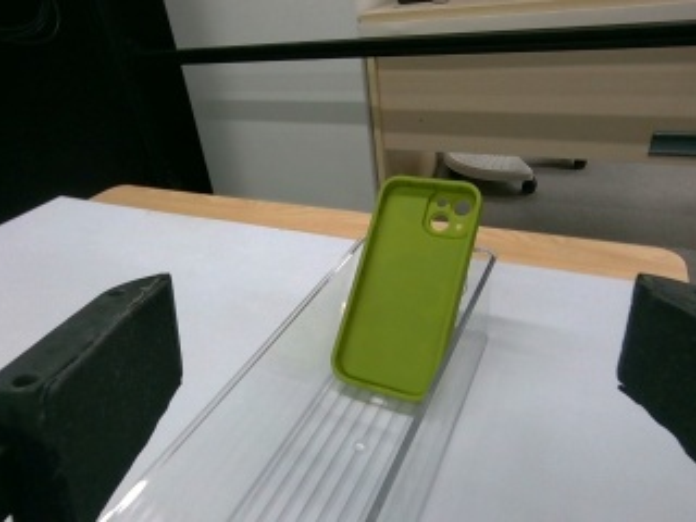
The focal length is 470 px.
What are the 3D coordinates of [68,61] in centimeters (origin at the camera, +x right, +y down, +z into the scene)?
(-82.5, -58.8, 139.8)

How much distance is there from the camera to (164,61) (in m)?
1.433

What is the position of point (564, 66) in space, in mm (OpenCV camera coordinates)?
(576, -517, 1238)

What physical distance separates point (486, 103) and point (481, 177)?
22.14 inches

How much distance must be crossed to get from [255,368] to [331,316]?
83 mm

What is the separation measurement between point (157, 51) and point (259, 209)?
1.075m

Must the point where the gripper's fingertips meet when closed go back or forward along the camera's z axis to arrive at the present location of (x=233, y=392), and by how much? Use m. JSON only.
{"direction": "forward", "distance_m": 0.130}

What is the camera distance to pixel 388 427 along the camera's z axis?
11.45 inches

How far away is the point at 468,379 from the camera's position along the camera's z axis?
300mm

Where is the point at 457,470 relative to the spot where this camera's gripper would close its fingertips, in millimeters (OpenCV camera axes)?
(51, 111, 149)

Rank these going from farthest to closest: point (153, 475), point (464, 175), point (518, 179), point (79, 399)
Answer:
1. point (464, 175)
2. point (518, 179)
3. point (153, 475)
4. point (79, 399)

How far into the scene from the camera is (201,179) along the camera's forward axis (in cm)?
172.7

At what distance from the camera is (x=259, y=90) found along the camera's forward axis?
1.676 m

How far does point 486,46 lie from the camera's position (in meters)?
0.996

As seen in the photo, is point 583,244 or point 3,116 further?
point 3,116

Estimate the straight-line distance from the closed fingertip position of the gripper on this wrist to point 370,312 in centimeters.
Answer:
22.0

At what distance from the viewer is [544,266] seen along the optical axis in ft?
1.476

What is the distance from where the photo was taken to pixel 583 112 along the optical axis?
4.188 feet

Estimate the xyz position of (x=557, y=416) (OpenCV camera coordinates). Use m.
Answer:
(0.128, 0.095, 0.284)

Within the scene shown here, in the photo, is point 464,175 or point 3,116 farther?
point 464,175

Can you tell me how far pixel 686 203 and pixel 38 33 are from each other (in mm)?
2197

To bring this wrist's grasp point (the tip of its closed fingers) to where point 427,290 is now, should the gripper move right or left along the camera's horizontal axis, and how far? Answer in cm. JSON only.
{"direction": "right", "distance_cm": 4.4}

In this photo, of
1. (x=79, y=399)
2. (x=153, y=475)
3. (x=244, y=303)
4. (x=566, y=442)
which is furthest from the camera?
(x=244, y=303)

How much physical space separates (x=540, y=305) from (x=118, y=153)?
5.183ft

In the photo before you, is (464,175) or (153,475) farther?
(464,175)

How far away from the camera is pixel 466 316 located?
263 millimetres

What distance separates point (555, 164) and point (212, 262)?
2023 mm
